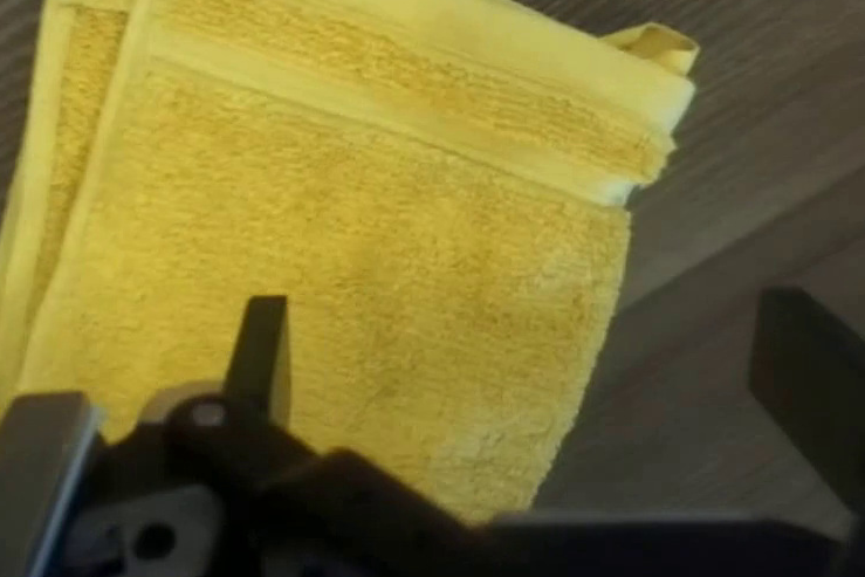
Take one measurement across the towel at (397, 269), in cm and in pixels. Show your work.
Real size ≈ 16.5 cm
Edges: (23, 142), (601, 339)
Apparent size = √((601 - 23)² + (339 - 142)²) = 611 px
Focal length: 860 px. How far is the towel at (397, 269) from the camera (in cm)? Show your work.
Depth = focal length · real size / apparent size = 860 · 16.5 / 611 = 23.2 cm
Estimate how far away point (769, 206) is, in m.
0.28
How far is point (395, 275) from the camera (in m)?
0.23
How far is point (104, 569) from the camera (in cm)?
10.2
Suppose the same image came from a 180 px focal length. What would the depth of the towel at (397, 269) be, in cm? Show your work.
Depth = focal length · real size / apparent size = 180 · 16.5 / 611 = 4.9 cm
